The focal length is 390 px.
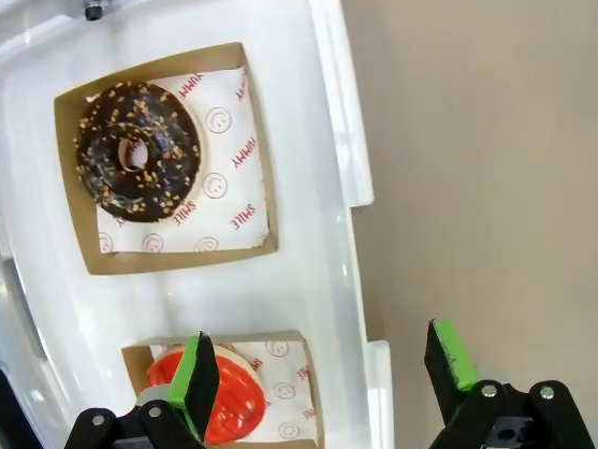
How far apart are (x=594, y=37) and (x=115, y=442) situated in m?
0.389

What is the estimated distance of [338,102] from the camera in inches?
8.99

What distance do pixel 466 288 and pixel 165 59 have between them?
10.57 inches

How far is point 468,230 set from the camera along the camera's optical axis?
26.7 centimetres

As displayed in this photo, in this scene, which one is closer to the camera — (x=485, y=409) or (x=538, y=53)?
(x=485, y=409)

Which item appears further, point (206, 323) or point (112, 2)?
point (206, 323)

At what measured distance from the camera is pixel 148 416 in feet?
0.299

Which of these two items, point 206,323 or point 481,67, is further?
point 206,323

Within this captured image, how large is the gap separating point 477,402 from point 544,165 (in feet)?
0.779

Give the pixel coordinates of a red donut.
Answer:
(224, 399)

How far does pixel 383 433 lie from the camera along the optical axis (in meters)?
0.277

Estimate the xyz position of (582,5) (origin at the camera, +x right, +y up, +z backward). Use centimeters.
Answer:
(23.6, 17.8, -22.1)

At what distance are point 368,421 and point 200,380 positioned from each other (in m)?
0.229

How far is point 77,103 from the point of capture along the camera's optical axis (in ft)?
0.766

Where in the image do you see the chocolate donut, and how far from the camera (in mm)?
[137,150], 244 mm

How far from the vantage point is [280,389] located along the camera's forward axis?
29.3 centimetres

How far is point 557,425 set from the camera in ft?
0.231

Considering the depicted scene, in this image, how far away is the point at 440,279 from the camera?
276mm

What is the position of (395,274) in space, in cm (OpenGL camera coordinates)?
(7.0, -3.6, -27.6)
